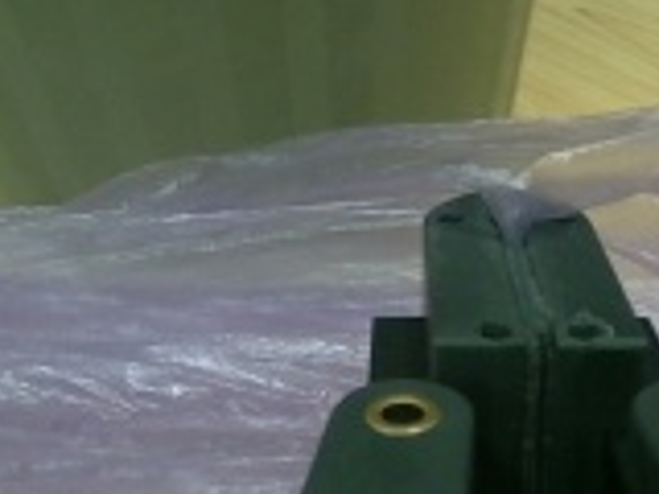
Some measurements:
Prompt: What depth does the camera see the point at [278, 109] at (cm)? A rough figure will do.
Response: It's 18 cm away.

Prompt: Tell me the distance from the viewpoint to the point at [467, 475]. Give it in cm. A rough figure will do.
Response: That's 6 cm.

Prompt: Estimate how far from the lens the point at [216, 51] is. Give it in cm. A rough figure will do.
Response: Approximately 17 cm.

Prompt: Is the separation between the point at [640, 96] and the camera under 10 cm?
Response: no

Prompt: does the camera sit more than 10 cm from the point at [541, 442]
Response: no

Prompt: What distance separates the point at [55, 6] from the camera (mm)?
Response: The camera is 162 mm from the point at [55, 6].

